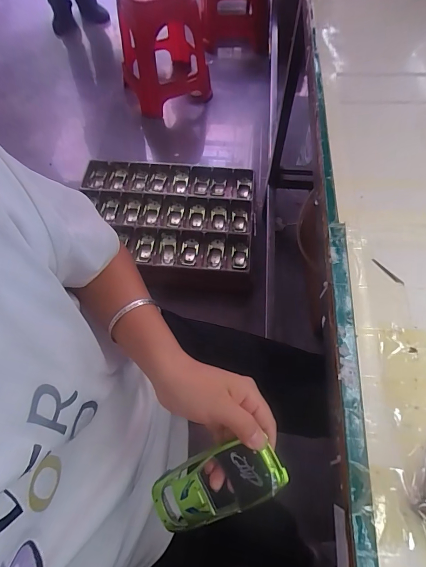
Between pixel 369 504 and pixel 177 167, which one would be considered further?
pixel 177 167

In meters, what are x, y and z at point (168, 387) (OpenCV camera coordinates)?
(-0.037, 0.089, 0.290)

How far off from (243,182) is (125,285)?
3.376 ft

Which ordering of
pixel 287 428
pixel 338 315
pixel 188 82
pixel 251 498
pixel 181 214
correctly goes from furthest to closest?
1. pixel 188 82
2. pixel 181 214
3. pixel 287 428
4. pixel 338 315
5. pixel 251 498

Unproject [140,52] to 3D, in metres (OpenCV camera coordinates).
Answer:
(-0.332, -1.064, 1.575)

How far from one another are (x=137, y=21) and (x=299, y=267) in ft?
4.320

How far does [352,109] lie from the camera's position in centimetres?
49.3

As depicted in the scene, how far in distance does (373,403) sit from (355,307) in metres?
0.094

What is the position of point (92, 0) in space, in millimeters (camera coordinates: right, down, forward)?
(-703, -1646, 1994)

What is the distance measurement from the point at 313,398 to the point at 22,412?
1.317 ft

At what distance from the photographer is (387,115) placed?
0.482m

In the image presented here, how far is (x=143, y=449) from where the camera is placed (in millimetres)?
386

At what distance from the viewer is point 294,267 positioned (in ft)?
3.878

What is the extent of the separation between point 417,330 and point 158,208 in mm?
1055

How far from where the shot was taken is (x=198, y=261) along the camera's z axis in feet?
3.730

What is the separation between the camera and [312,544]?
846 millimetres

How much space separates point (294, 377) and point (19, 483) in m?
0.379

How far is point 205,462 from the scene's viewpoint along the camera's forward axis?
11.47 inches

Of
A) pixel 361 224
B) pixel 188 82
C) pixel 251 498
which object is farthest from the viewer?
pixel 188 82

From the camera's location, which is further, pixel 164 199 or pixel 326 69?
pixel 164 199

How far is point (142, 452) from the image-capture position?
15.16 inches

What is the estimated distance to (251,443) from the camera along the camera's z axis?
0.895 feet
